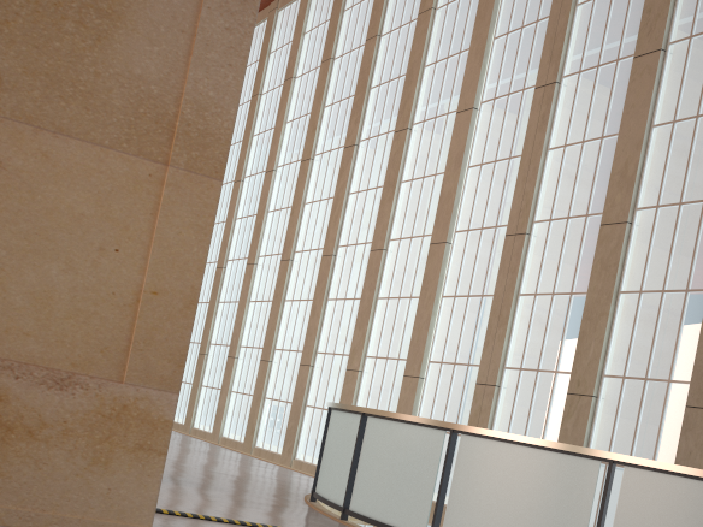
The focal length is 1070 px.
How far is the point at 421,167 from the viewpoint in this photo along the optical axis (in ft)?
97.8

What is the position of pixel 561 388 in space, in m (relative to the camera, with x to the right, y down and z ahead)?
(4.35, 2.58, 22.05)

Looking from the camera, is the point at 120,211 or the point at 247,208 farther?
the point at 247,208

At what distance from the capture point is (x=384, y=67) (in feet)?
110

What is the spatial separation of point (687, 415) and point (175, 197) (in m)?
11.9

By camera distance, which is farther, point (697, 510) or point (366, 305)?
point (366, 305)

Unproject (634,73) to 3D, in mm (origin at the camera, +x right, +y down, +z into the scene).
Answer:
(5740, -3797, 22437)

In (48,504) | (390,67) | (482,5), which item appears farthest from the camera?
(390,67)

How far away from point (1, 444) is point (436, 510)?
6422 millimetres

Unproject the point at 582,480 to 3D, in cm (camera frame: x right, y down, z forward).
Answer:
(271, 255, 1240)

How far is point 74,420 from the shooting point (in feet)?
31.2

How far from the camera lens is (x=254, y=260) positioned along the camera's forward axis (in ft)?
128

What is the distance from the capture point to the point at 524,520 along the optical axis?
41.8 ft

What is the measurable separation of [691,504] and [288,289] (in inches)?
990

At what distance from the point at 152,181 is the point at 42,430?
2.50m

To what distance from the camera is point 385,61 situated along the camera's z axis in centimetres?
3356

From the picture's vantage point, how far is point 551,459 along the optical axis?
12.7 metres

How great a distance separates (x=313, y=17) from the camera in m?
40.0

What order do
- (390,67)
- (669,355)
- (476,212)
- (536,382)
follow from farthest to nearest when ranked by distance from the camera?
(390,67) > (476,212) > (536,382) > (669,355)

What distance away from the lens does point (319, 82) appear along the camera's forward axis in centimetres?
3758

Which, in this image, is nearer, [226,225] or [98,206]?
[98,206]

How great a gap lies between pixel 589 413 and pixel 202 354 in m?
23.4

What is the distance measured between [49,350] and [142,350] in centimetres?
85
